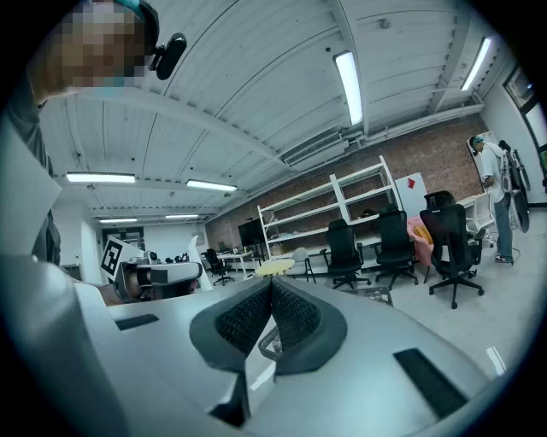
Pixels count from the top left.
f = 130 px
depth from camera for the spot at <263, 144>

Roughly 211.3 centimetres

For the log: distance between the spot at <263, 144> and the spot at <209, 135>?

Roughly 92.1 centimetres

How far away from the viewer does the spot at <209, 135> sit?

Roughly 160.9 centimetres

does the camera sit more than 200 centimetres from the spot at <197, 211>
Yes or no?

Yes

